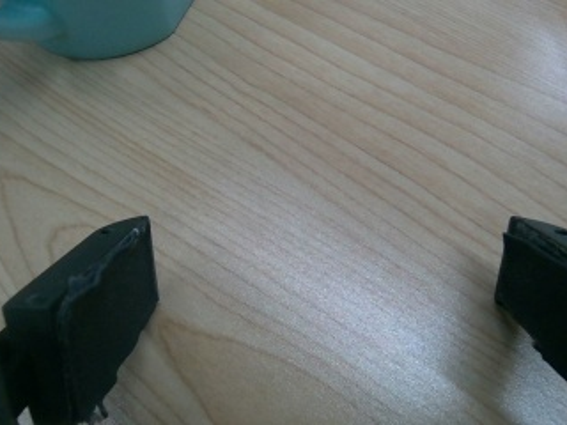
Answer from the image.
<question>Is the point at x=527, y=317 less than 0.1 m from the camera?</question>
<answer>yes</answer>
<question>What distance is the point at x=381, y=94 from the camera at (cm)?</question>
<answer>I'd estimate 13.1 cm.</answer>
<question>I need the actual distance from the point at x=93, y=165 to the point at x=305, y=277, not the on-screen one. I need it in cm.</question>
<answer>About 7.5 cm apart.</answer>
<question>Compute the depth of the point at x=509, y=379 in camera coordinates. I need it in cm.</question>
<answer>It's 8.9 cm away.</answer>
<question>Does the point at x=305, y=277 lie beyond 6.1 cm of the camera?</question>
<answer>yes</answer>
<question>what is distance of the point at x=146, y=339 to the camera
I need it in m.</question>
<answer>Roughly 0.096 m from the viewpoint.</answer>
